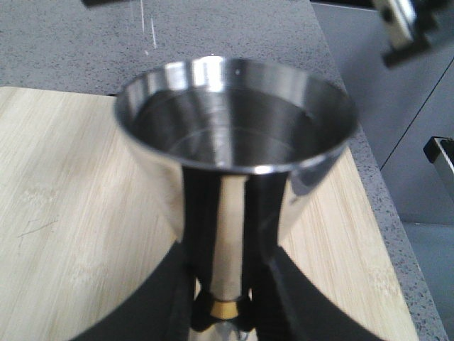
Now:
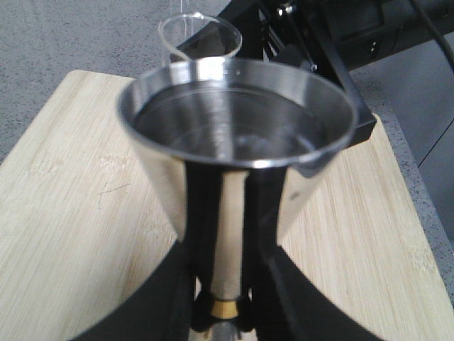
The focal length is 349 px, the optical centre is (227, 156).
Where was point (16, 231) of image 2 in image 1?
out of view
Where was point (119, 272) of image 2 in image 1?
[39, 332]
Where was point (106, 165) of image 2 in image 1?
[31, 200]
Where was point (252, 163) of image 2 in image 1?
moved
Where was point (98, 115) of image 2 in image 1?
[25, 139]
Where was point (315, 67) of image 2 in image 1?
hidden
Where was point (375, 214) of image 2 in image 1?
[334, 233]
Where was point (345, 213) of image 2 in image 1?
[301, 234]
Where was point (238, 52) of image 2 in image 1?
hidden
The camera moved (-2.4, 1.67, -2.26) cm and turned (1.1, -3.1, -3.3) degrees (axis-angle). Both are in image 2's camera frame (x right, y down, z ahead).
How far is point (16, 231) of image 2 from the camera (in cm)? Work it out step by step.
Match in image 1: out of view, so can't triangulate
Depth by eye ≈ 19.3 cm
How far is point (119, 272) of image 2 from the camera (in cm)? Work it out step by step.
Match in image 1: (39, 332)
Lens distortion: small
Corrected for the turn = (39, 332) rotated by (-1.1, 3.1, 3.3) degrees = (51, 325)
Shift in x = 51 - 119 = -68 px
Pixels from centre = 51 - 227 = -176 px
Depth = (focal length · move right - pixels from centre · move ahead) / shift = (349 · (-2.4) - (-176) · (-2.26)) / (-68) = (-837.6 - 397.76) / (-68) = -1235.36 / (-68) = 18.2 cm
